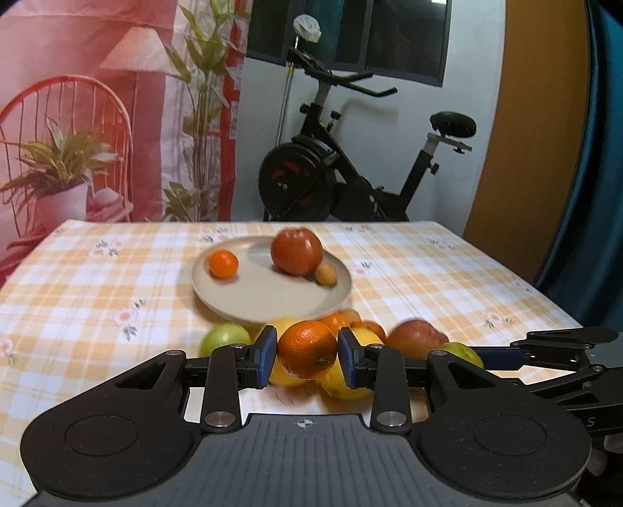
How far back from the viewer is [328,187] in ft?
4.55

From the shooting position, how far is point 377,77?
1289 millimetres

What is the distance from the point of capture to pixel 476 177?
4.072ft

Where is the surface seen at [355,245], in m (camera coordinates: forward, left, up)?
(0.509, -0.090, 0.033)

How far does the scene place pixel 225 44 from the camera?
0.75 m

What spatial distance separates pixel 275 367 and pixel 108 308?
0.707ft

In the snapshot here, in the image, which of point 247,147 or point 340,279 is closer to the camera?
point 340,279

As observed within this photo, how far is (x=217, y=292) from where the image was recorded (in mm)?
332

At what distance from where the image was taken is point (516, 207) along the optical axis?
2.381ft

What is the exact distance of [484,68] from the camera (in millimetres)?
990

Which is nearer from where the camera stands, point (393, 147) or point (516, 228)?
point (516, 228)

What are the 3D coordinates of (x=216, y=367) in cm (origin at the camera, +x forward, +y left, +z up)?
(8.8, 2.9, -3.4)

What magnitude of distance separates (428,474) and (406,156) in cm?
156.0

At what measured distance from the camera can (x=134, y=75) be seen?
50.7 cm

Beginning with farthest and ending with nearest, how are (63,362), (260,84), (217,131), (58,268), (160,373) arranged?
(260,84) → (217,131) → (58,268) → (63,362) → (160,373)

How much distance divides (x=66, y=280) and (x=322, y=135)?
4.172 ft

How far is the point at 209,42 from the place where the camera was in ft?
2.23

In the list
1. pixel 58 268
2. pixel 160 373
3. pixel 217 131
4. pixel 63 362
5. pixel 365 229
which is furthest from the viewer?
pixel 217 131

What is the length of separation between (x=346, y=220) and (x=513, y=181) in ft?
2.85

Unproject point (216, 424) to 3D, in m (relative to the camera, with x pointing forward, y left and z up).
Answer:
(0.056, 0.020, -0.036)

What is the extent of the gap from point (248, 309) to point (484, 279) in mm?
412

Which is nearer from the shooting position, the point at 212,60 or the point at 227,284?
the point at 227,284

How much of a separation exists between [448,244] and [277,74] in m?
1.47
